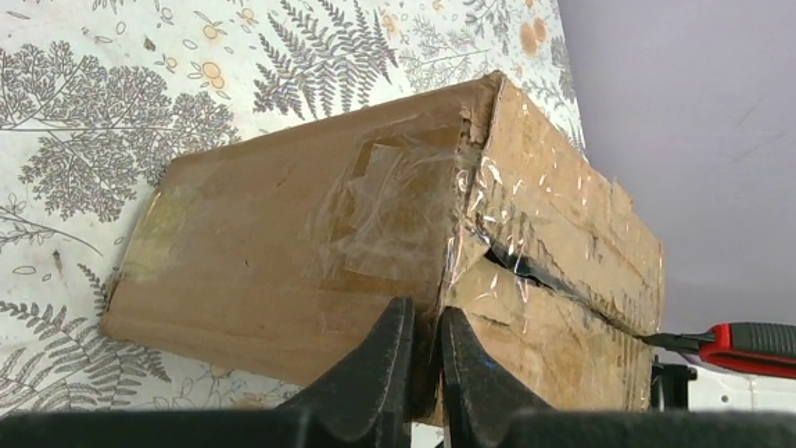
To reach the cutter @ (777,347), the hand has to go right.
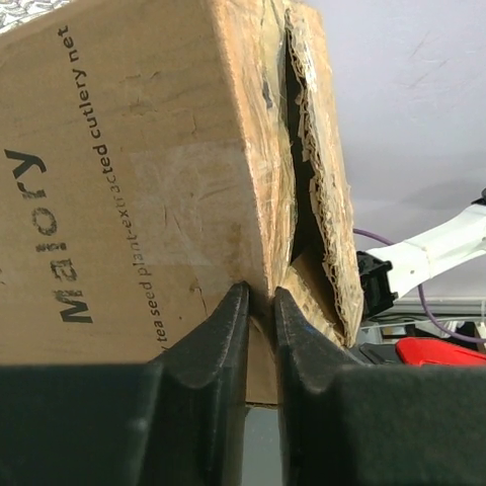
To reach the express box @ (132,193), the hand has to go left.
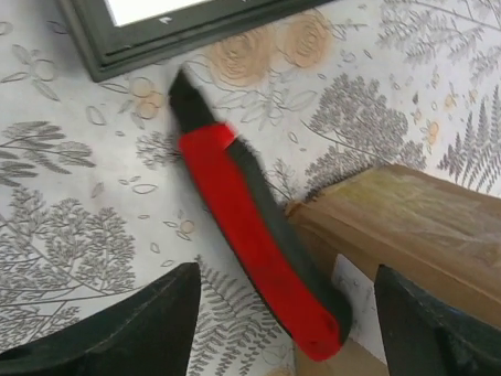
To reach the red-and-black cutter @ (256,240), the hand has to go left.
